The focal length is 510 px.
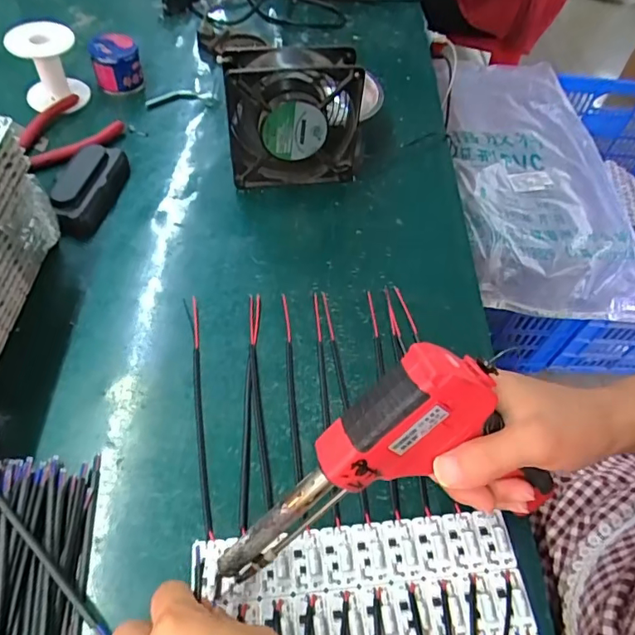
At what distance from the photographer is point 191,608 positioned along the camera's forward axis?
227 millimetres

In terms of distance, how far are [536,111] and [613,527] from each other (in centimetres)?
108.7

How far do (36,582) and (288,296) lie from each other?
0.854 feet

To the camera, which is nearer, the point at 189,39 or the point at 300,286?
the point at 300,286

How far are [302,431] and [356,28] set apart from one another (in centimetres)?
57.9

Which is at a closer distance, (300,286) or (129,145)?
(300,286)

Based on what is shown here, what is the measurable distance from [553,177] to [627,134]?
661 millimetres

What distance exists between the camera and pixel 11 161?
36.4 centimetres

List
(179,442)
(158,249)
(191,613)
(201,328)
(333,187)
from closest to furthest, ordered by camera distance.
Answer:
(191,613) → (179,442) → (201,328) → (158,249) → (333,187)

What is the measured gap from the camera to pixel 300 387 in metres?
0.383

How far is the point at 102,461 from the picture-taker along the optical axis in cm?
34.1

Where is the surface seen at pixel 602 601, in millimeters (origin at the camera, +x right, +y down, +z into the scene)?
(196, 196, 350)

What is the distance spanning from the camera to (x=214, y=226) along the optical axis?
0.474m

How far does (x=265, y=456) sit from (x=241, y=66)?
0.317 metres

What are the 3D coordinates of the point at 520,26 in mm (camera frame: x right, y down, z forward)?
(529, -759, 1331)

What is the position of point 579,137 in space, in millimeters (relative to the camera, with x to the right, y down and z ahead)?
(598, -411, 1161)

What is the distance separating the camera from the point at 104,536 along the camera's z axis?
0.313m

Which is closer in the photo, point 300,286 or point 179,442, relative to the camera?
point 179,442

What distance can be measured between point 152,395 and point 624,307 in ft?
2.881

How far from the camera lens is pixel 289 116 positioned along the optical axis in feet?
1.464

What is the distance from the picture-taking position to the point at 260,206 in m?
0.494

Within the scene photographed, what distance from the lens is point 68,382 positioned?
14.61 inches

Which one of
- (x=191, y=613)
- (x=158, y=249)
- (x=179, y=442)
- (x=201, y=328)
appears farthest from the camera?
(x=158, y=249)
